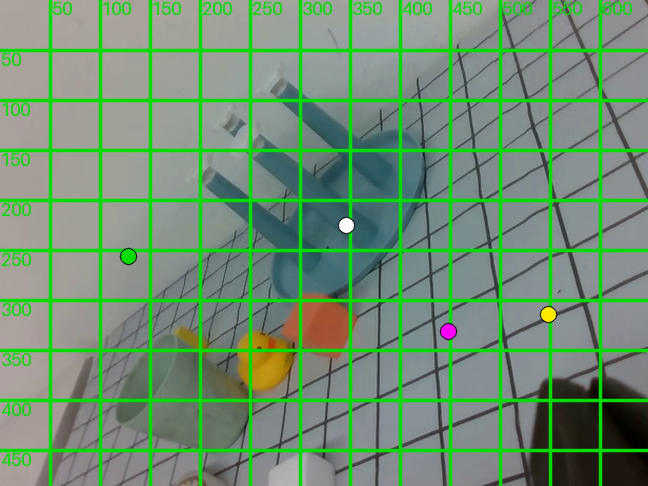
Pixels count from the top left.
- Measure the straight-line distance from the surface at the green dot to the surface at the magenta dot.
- 17.4in
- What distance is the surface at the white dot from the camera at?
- 18.1in
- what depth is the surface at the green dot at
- 27.5in
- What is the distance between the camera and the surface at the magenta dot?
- 14.2in
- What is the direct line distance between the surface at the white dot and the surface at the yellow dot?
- 6.9in
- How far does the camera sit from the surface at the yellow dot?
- 12.6in
